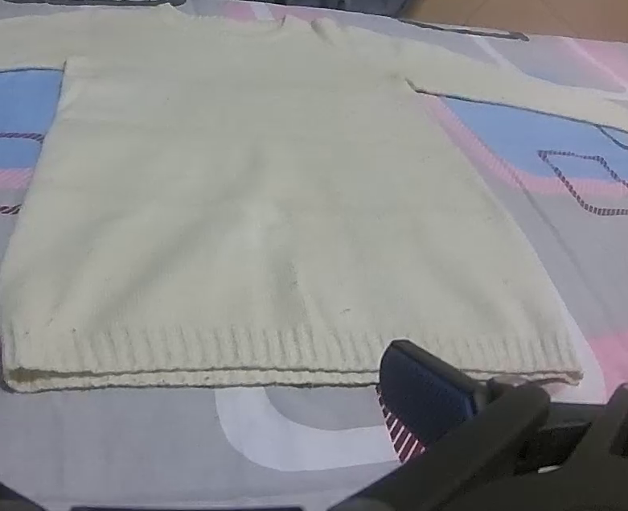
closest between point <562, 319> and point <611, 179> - point <562, 319>
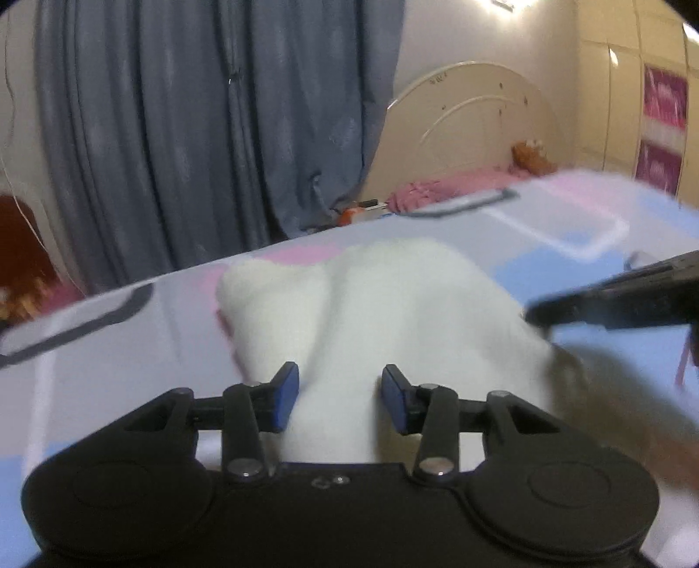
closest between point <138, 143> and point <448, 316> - point <448, 316>
